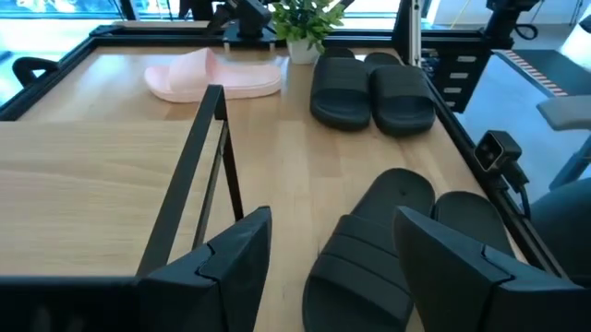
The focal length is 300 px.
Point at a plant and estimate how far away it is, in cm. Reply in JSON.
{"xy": [305, 21], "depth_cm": 54.5}
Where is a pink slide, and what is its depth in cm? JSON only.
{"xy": [177, 81], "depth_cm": 51.5}
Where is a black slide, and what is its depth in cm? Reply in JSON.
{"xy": [357, 300], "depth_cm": 25.0}
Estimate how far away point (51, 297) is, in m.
0.04
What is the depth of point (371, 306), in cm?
24.3
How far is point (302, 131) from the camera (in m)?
0.47
